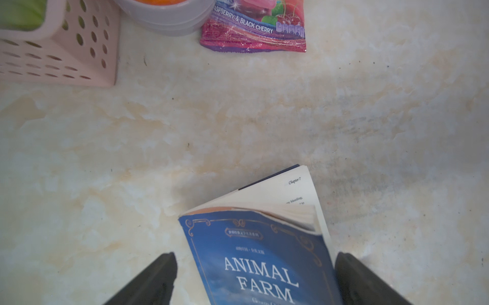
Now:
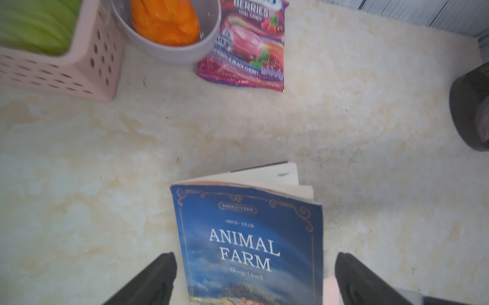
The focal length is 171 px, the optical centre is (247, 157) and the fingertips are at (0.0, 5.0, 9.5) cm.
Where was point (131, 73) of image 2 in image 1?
[130, 52]
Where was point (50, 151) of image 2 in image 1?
[60, 146]
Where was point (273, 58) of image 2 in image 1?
[290, 9]
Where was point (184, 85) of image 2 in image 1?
[188, 58]
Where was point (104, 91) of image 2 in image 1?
[103, 75]
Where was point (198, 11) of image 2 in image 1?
out of view
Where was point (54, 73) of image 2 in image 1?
[42, 56]
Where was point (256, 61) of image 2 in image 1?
[269, 16]
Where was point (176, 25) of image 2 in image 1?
out of view
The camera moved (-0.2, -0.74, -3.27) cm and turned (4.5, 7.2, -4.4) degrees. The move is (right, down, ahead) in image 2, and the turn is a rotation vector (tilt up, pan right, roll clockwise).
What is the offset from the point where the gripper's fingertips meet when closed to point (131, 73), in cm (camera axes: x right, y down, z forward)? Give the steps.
Match in image 1: (130, 52)
Lens distortion: small
With the camera's turn undone = (130, 52) rotated by (-4.5, -7.2, 4.4) degrees = (111, 51)
Parallax in y = 51 − 73 = -22 px
Pixels from centre = 51 − 157 = -106 px
Depth = (focal length × move down − pixels from centre × move ahead) / parallax = (171 × (-0.74) − (-106) × (-3.27)) / (-22) = (-126.54 − 346.62) / (-22) = -473.16 / (-22) = 21.5 cm
Right of the camera ≈ -14.7 cm
Down from the camera ≈ -9.9 cm
Offset = (right, down, depth) − fingertips = (-14.7, -9.9, 21.5) − (0.0, 5.0, 9.5) = (-14.7, -14.9, 12.0) cm
Would closing now pinch that exact spot? no
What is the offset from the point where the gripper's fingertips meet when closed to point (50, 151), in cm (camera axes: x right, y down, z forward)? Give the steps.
Match in image 1: (60, 146)
Lens distortion: small
With the camera's turn undone = (60, 146) rotated by (-4.5, -7.2, 4.4) degrees = (8, 141)
Parallax in x = 8 − 50 = -42 px
Pixels from centre = 8 − 247 = -239 px
Depth = (focal length × move right − pixels from centre × move ahead) / parallax = (171 × (-0.2) − (-239) × (-3.27)) / (-42) = (-34.2 − 781.53) / (-42) = -815.73 / (-42) = 19.4 cm
Right of the camera ≈ -22.5 cm
Down from the camera ≈ -0.7 cm
Offset = (right, down, depth) − fingertips = (-22.5, -0.7, 19.4) − (0.0, 5.0, 9.5) = (-22.5, -5.7, 9.9) cm
Would closing now pinch that exact spot? no
